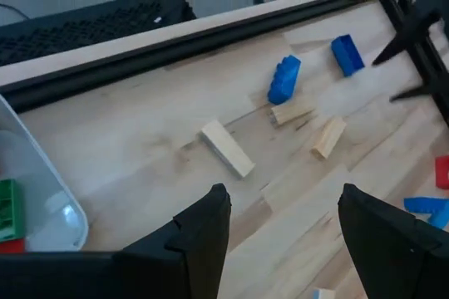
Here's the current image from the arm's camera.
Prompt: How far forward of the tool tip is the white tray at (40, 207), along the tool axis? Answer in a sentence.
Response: To be level with the white tray at (40, 207), the gripper must still advance 106 millimeters.

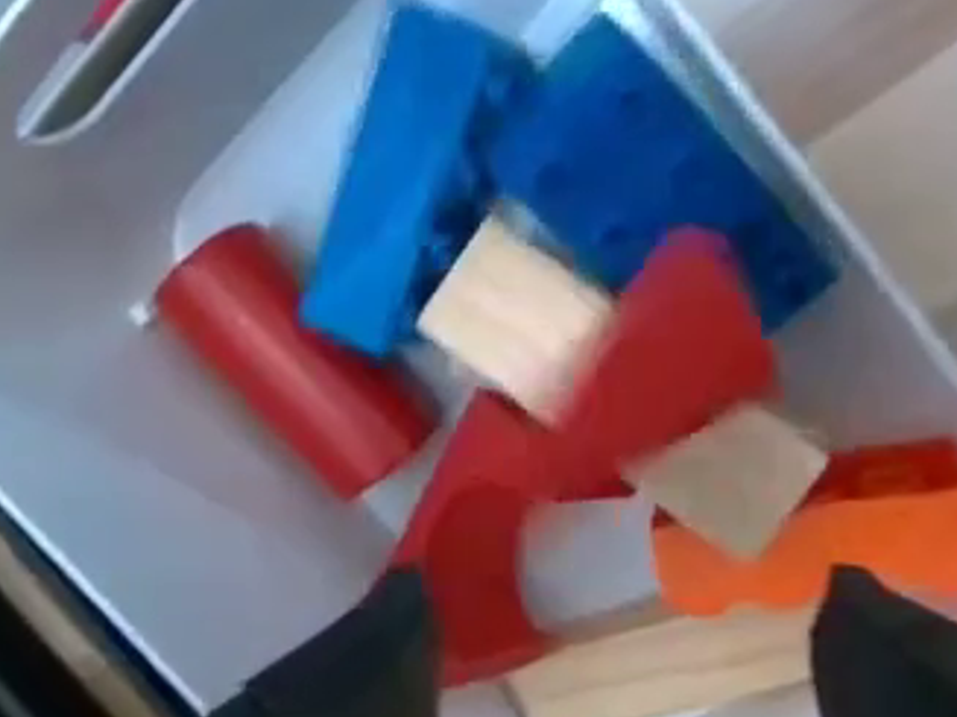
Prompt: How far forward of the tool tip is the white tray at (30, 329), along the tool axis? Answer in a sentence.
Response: To be level with the white tray at (30, 329), the gripper must still advance 76 millimeters.

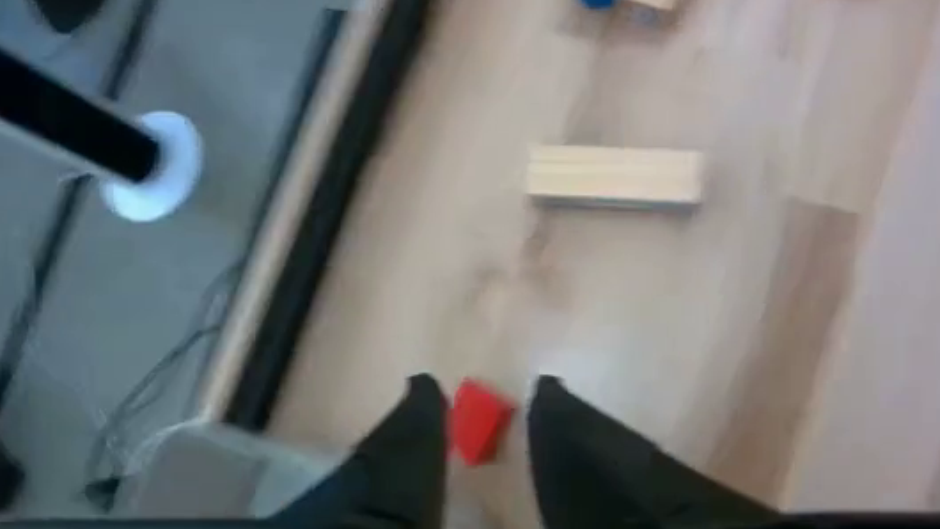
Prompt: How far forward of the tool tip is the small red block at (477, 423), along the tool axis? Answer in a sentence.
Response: To be level with the small red block at (477, 423), the gripper must still advance 127 millimeters.

